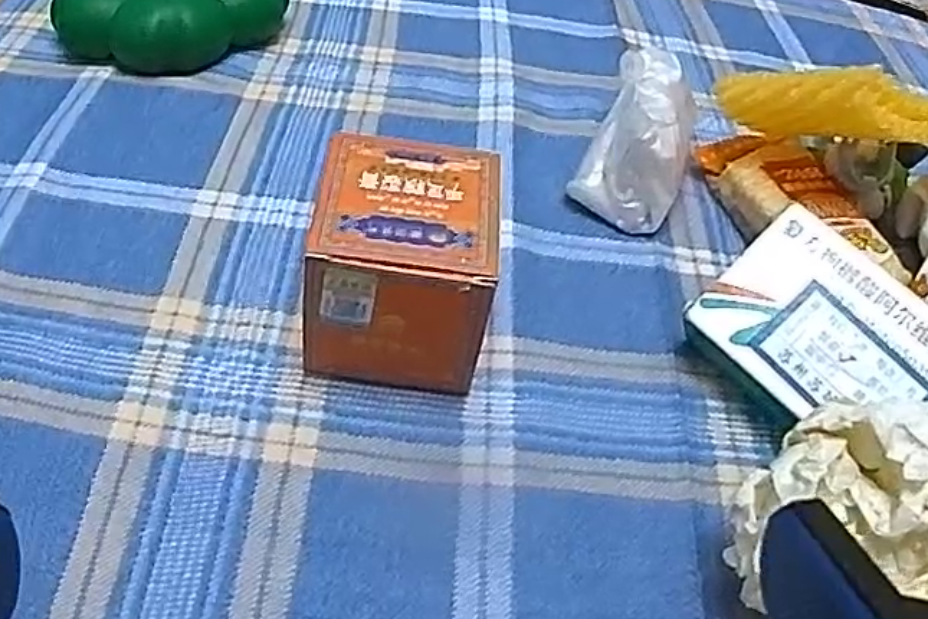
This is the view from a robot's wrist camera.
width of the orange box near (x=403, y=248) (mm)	43
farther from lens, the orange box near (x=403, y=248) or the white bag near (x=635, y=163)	white bag
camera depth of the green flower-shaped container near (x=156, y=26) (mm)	313
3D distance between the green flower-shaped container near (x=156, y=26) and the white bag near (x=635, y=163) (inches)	7
